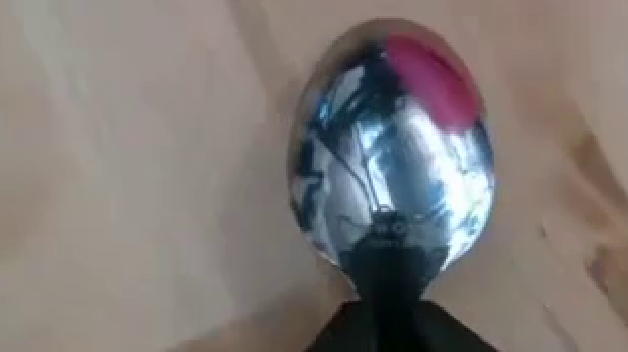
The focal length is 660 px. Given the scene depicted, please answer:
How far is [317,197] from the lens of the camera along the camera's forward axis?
10.6 centimetres

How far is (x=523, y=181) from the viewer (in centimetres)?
11.4

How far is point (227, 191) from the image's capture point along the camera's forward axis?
0.386 feet

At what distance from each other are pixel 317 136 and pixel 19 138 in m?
0.06

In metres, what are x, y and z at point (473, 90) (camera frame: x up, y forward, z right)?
(0.015, 0.113, 0.027)

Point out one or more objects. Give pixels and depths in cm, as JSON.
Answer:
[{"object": "shiny silver spoon", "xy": [391, 158], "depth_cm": 10.3}]

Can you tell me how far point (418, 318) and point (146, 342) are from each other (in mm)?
48

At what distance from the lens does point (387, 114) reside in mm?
104

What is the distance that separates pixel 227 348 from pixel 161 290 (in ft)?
0.05

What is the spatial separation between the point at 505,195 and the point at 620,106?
2.6cm

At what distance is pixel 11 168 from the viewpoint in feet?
0.40

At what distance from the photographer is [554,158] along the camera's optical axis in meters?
0.11

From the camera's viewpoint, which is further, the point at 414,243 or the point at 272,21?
the point at 272,21

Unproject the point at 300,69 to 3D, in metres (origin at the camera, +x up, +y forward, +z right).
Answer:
(0.019, 0.122, -0.002)

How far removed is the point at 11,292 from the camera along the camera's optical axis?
116 mm

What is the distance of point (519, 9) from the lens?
0.401 ft
